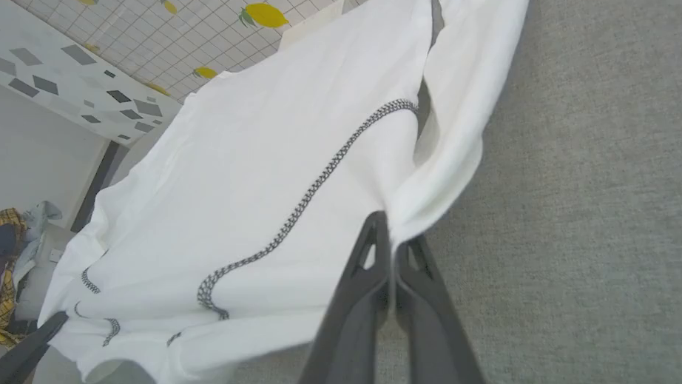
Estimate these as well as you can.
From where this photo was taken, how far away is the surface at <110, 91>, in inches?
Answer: Roughly 53.0 inches from the viewpoint.
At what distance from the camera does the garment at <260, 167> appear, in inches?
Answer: About 10.0 inches.
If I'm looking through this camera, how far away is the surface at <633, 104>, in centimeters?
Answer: Around 15.2 centimeters.
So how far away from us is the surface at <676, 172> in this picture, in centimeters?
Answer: Roughly 13.2 centimeters from the viewpoint.
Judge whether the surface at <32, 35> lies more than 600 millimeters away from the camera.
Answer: yes
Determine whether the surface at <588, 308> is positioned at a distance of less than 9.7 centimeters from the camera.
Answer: no
